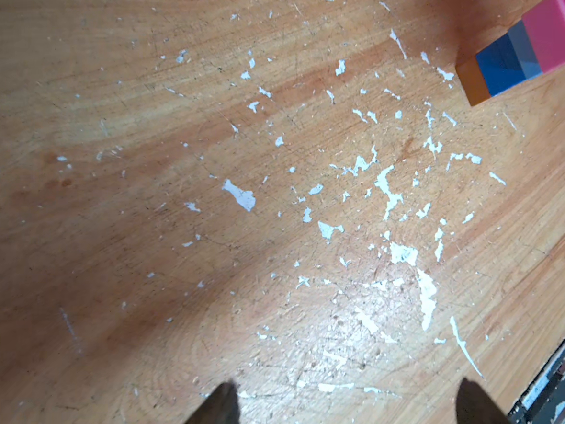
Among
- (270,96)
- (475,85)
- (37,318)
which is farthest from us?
(475,85)

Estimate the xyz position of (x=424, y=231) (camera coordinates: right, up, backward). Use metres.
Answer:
(0.101, -0.013, -0.213)

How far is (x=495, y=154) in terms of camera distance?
0.24m

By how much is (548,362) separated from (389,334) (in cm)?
16.3

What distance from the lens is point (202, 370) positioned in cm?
17.3

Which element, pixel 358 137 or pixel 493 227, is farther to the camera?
pixel 493 227

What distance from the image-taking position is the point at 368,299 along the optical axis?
19.8 centimetres

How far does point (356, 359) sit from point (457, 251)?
0.10 metres

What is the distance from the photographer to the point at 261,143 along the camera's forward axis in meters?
0.19

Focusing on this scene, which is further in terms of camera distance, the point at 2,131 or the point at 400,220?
the point at 400,220

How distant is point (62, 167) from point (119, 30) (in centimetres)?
6.9

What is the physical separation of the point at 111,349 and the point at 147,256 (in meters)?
0.04

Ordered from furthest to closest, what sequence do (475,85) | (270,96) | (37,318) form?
(475,85)
(270,96)
(37,318)

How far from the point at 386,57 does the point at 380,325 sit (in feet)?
0.56

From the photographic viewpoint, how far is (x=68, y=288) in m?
0.16

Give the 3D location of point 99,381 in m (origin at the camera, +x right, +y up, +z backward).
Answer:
(-0.080, -0.072, -0.163)

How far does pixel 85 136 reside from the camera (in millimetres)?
172

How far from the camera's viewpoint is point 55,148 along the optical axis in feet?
0.55

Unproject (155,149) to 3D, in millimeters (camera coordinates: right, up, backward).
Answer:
(-61, 30, -178)

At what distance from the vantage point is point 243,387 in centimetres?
17.7

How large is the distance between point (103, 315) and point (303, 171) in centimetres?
12.0

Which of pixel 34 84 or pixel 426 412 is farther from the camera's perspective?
pixel 426 412

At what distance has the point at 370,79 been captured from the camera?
0.21 m
